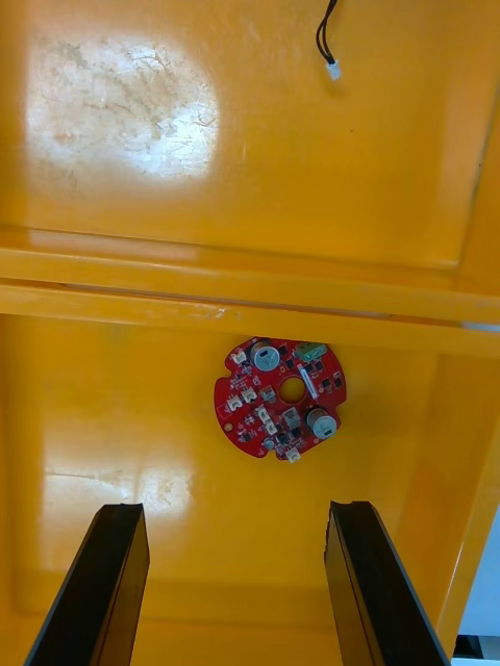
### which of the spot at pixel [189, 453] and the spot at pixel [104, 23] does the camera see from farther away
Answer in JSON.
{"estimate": "spot at pixel [189, 453]"}

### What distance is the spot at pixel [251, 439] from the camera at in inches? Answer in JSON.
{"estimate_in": 11.0}

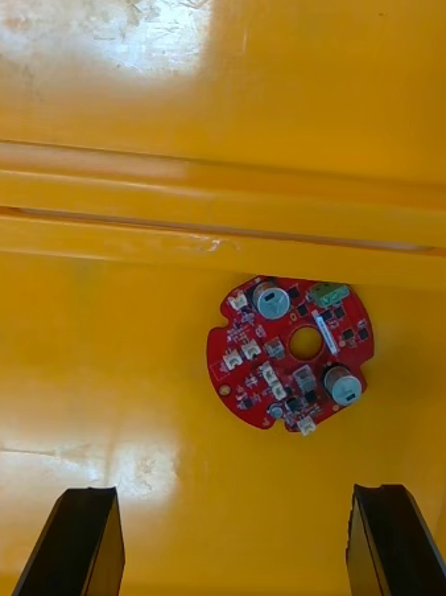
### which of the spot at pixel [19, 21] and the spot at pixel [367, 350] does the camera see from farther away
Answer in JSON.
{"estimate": "spot at pixel [367, 350]"}

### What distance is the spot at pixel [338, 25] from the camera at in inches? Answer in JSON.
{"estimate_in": 9.2}

